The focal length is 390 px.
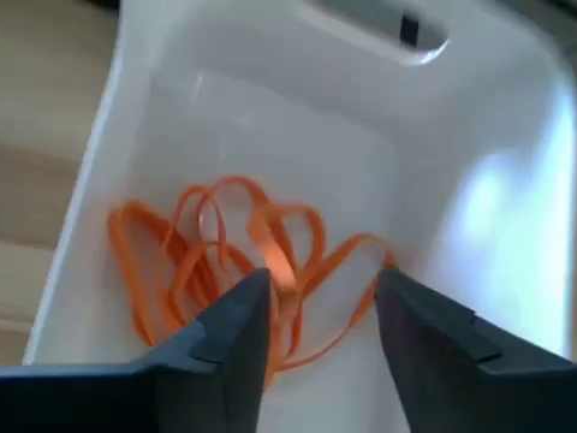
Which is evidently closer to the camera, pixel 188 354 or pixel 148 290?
pixel 188 354

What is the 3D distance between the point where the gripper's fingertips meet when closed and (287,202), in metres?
0.06

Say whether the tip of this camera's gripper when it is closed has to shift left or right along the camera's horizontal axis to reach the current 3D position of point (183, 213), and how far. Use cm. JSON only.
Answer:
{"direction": "left", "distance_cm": 5.2}

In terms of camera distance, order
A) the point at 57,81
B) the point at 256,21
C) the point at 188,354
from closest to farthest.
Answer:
the point at 188,354
the point at 256,21
the point at 57,81

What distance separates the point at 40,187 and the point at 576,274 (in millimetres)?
284

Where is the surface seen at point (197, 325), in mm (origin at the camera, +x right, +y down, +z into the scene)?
(-16, 19, 70)

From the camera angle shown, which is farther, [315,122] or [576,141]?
[315,122]

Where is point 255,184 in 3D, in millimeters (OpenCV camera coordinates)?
(-14, -13, 162)

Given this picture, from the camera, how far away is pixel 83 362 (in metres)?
0.13

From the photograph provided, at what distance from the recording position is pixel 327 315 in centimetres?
16.7

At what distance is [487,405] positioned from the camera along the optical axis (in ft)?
0.18

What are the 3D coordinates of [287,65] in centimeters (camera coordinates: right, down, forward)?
(0.0, -5.8, 15.0)

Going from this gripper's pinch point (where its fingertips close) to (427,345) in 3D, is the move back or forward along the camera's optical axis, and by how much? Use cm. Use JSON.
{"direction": "back", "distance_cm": 3.6}

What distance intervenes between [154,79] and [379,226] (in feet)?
0.38

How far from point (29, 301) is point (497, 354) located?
0.467 feet

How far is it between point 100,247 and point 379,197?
0.12 metres

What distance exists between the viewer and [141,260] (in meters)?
0.14

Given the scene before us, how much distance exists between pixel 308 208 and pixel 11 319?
116 mm

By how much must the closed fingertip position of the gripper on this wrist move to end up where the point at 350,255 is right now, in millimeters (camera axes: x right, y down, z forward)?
(16, -1, 64)

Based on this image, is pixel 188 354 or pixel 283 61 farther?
pixel 283 61

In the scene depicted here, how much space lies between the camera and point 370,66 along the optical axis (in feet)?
0.47

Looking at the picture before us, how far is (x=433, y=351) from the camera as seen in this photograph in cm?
7.1

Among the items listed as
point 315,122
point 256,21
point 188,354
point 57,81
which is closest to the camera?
point 188,354

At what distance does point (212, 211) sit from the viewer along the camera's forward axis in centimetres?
15.4

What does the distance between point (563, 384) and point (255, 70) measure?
147 millimetres

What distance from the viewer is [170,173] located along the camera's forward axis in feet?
0.50

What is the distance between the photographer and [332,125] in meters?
0.18
